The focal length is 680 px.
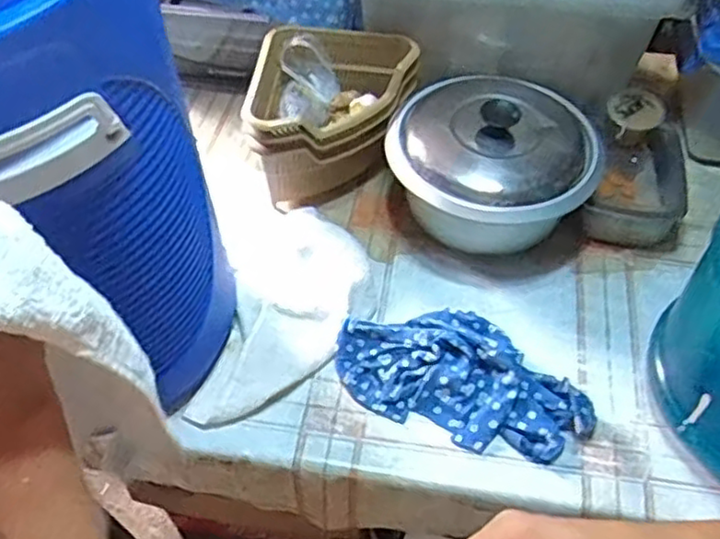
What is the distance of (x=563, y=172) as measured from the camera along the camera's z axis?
81.7 centimetres

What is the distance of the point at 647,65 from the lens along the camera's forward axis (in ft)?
3.60

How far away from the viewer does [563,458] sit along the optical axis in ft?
2.36

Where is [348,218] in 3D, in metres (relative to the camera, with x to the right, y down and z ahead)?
(-0.016, -0.071, 0.946)

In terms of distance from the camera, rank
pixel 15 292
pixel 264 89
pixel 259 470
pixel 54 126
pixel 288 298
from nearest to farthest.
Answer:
pixel 15 292 → pixel 54 126 → pixel 259 470 → pixel 288 298 → pixel 264 89

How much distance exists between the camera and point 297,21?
95.2cm

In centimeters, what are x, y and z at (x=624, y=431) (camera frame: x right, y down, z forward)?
(28.5, 17.5, 73.4)

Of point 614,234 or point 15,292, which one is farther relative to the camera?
point 614,234

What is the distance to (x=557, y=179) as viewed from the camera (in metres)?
0.81

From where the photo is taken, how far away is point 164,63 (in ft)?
1.77

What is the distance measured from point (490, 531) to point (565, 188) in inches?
22.13

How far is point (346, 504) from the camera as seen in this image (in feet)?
2.46

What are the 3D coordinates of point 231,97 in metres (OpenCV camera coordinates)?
(-0.200, -0.268, 1.061)

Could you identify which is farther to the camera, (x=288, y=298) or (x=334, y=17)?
(x=334, y=17)

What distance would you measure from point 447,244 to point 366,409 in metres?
0.25

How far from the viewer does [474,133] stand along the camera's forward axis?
32.33 inches

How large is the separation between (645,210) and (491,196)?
0.21 m

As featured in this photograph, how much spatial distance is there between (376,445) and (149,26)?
46.4cm

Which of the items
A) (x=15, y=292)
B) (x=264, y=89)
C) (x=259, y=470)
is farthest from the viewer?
(x=264, y=89)

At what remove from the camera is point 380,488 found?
28.25 inches

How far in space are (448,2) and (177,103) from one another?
1.411ft

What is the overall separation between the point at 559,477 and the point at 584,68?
0.54 m

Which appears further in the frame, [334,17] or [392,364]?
[334,17]
